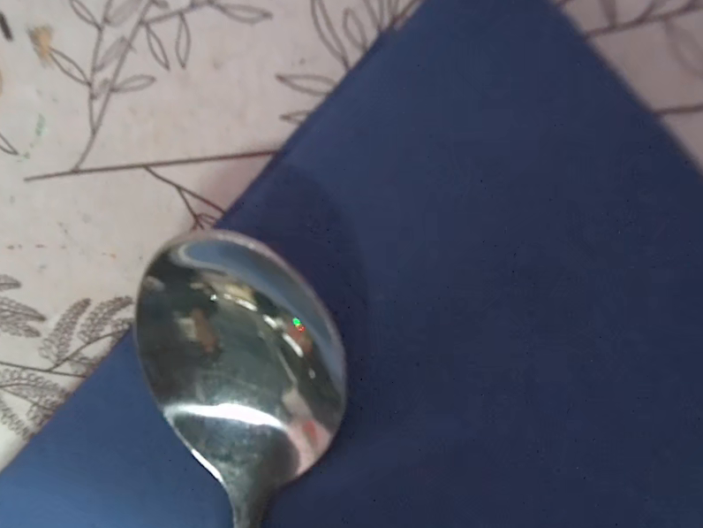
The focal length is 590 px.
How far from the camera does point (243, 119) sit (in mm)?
94

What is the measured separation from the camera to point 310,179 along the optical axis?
0.09 meters

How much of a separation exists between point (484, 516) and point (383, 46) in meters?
0.07

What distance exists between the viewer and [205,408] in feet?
0.29

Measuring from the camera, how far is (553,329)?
90 millimetres

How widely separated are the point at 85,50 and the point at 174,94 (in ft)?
0.06

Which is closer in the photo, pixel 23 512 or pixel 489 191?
pixel 489 191

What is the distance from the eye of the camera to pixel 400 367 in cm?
9.4

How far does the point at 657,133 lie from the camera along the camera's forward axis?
0.08 metres

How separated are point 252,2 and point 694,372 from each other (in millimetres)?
77

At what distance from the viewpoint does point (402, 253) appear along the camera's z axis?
3.58 inches

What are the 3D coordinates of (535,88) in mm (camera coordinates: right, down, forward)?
(22, -21, 85)

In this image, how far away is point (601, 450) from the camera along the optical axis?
92mm

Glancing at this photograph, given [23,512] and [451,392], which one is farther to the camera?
[23,512]

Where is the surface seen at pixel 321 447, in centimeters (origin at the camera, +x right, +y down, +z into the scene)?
(-0.5, 2.7, 9.2)

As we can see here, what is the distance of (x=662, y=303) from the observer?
0.09m

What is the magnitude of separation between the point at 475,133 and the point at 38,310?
0.08m

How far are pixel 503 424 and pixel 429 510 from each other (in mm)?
18

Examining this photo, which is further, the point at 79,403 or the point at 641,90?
the point at 79,403

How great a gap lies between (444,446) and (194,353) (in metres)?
0.04

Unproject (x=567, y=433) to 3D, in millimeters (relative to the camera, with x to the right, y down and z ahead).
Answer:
(29, 23, 92)
